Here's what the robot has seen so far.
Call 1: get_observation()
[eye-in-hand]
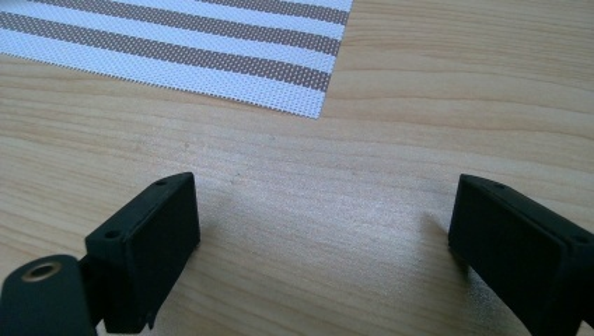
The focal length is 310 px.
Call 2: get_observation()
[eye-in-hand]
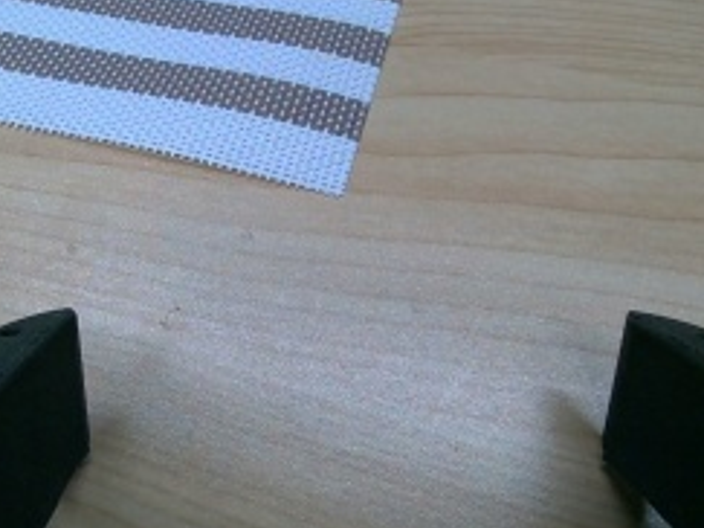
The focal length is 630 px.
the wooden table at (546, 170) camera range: 13.4 centimeters
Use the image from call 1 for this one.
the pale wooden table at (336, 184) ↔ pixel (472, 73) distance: 8.5 centimeters
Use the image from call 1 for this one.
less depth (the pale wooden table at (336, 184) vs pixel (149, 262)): pixel (149, 262)
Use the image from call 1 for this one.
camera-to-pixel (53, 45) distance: 14.5 centimeters
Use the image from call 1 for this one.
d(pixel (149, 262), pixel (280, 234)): 4.7 centimeters
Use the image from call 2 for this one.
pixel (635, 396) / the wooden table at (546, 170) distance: 6.1 centimeters
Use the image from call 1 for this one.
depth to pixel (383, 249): 10.0 centimeters
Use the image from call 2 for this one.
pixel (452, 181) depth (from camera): 13.0 centimeters
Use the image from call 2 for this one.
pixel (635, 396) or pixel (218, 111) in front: pixel (635, 396)
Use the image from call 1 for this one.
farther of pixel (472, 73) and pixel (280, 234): pixel (472, 73)
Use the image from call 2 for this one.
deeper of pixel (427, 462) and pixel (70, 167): pixel (70, 167)
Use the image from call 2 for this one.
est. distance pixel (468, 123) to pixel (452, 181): 1.6 centimeters
